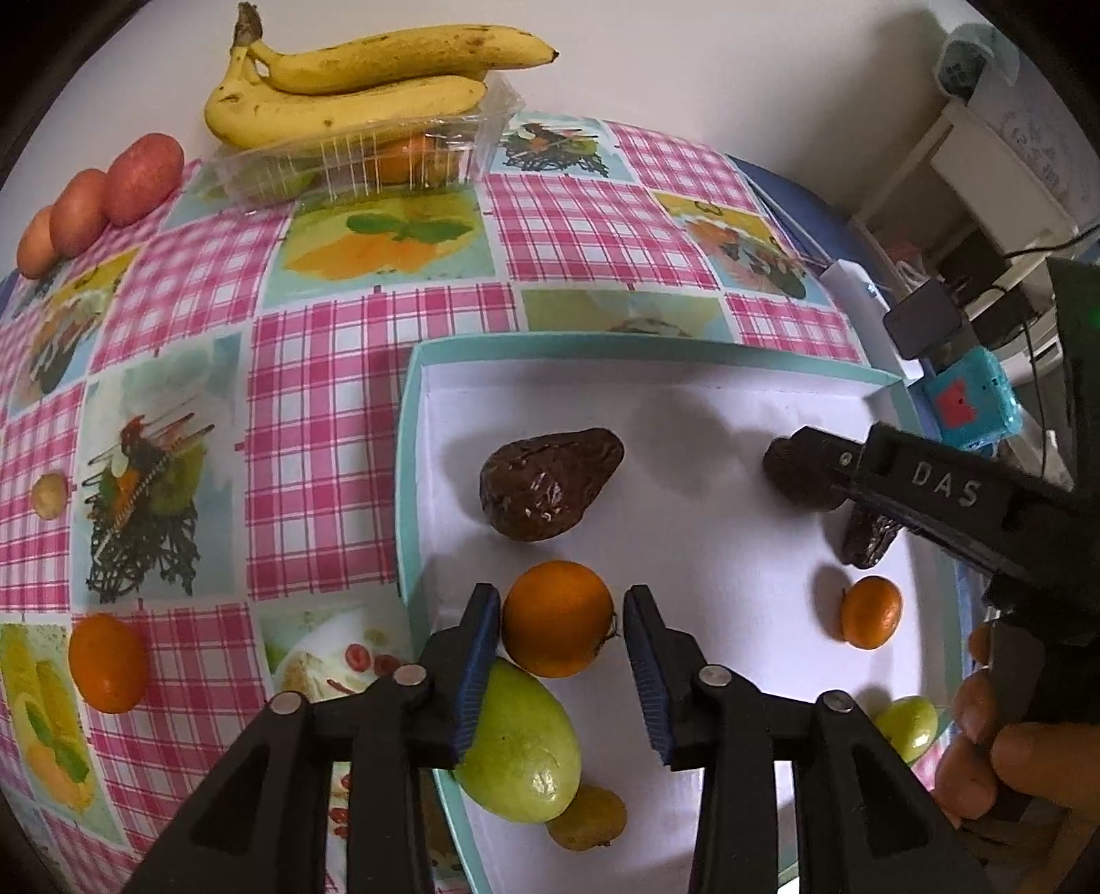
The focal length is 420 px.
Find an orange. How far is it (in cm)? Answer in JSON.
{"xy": [557, 617], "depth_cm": 10.7}
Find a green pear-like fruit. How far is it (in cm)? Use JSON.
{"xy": [530, 747], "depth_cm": 9.8}
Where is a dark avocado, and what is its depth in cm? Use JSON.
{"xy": [547, 482], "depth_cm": 12.8}
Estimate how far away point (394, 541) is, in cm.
14.3
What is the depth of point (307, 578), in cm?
13.1
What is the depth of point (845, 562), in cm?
18.2
